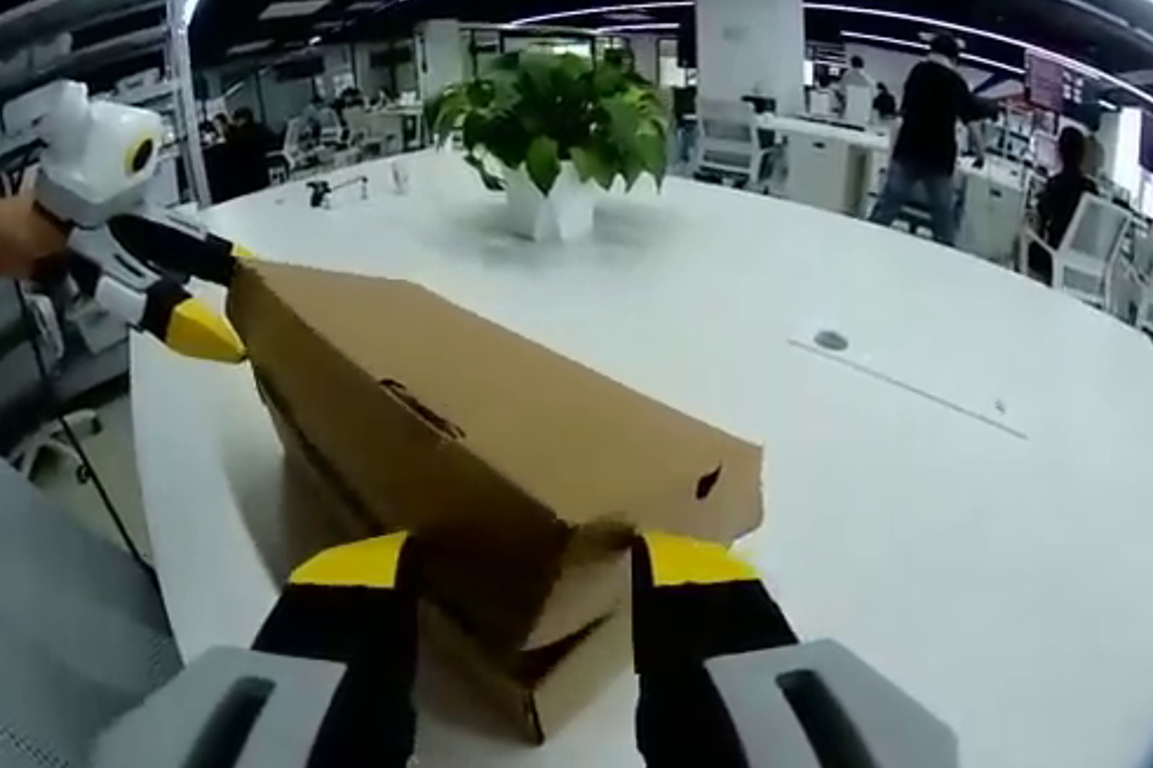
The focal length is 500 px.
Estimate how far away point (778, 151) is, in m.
2.871
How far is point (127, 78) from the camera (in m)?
2.188
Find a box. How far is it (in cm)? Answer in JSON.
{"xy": [454, 430], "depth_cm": 11.8}
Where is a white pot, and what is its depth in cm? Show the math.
Pixel: (557, 214)
Edges: (507, 206), (598, 199)
Size in pixels = sqrt((598 - 507)**2 + (206 - 199)**2) = 91 px
Actual size ~ 14.6 cm
Distance from the camera = focal length * actual size / size in pixels = 500 * 14.6 / 91 = 80.2 cm
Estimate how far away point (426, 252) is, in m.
0.752
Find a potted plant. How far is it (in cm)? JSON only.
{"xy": [569, 125], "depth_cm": 63.9}
